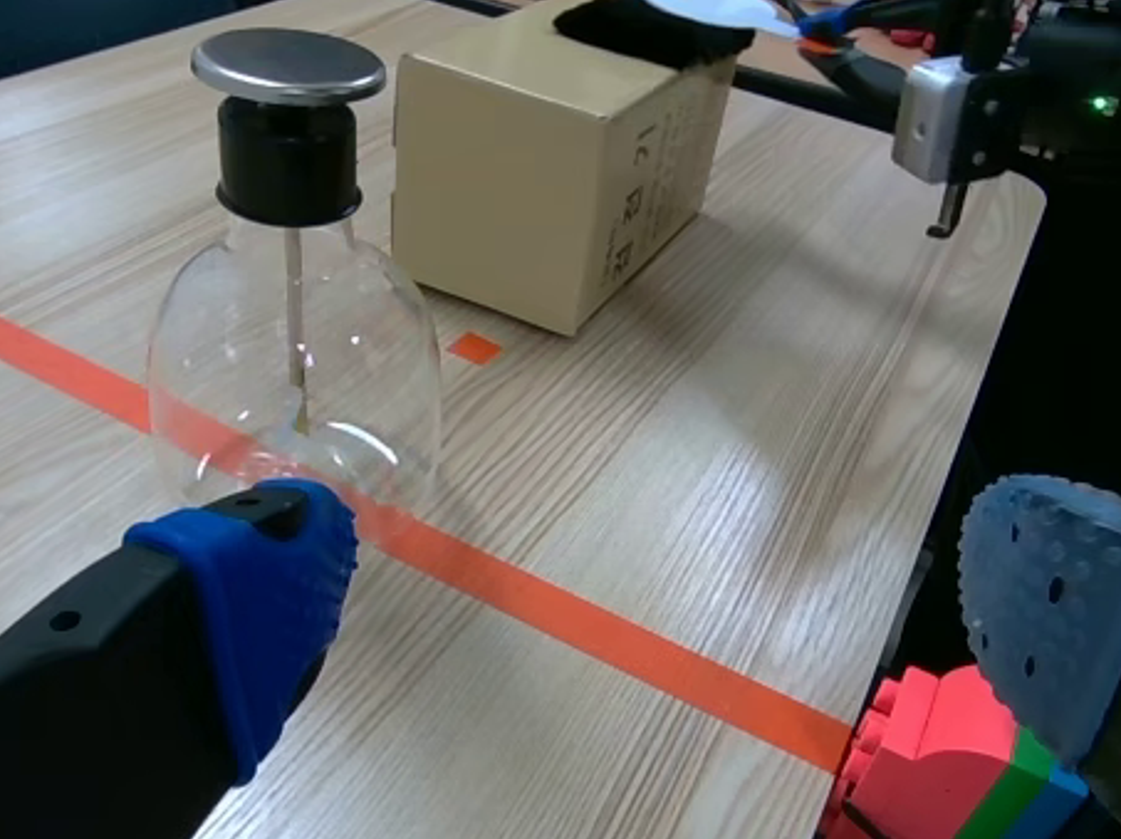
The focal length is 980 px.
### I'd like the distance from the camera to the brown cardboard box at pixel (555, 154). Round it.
16 in.

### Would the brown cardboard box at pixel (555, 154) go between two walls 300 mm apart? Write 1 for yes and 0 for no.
1

